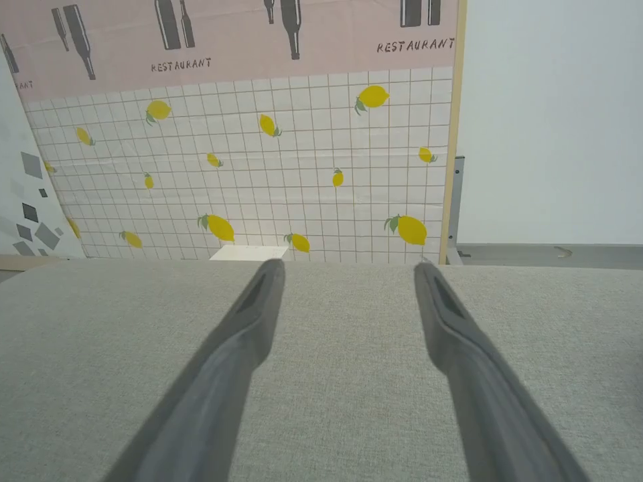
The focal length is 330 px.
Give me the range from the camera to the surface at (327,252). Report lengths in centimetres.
101.6 centimeters
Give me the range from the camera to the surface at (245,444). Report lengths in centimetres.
22.1 centimeters
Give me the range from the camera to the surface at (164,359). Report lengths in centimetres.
30.5 centimeters
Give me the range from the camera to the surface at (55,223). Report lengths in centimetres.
121.2 centimeters
